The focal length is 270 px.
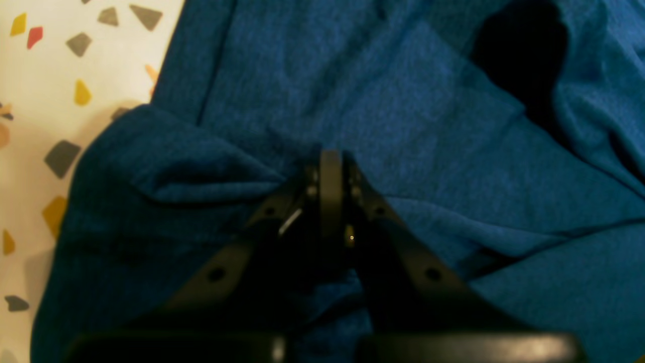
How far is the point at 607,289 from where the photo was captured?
15.9cm

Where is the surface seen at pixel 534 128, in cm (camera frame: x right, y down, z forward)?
(11.5, -3.1, 15.1)

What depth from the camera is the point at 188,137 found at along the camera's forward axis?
9.3 cm

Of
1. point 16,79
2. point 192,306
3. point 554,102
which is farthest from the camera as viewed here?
point 554,102

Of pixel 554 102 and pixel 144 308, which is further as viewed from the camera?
pixel 554 102

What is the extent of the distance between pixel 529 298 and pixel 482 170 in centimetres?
7.4

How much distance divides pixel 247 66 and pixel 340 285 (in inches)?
3.62

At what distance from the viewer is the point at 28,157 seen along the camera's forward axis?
90 millimetres

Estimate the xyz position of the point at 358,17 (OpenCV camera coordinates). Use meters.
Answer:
(0.013, -0.070, 0.116)

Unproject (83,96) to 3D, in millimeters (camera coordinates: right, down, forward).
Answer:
(-84, -30, 93)

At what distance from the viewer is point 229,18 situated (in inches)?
4.03

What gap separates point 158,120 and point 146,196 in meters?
0.026

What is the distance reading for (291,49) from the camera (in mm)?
107

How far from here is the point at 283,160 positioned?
109 millimetres

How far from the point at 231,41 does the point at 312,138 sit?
4.7cm

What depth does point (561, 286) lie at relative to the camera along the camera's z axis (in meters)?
0.150

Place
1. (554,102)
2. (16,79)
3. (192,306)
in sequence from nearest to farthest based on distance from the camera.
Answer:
(192,306) < (16,79) < (554,102)

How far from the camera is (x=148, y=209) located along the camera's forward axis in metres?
0.094

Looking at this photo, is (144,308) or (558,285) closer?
(144,308)

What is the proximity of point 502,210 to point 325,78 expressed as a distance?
11.4cm

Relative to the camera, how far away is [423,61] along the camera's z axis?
0.418 feet

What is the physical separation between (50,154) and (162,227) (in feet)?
0.144
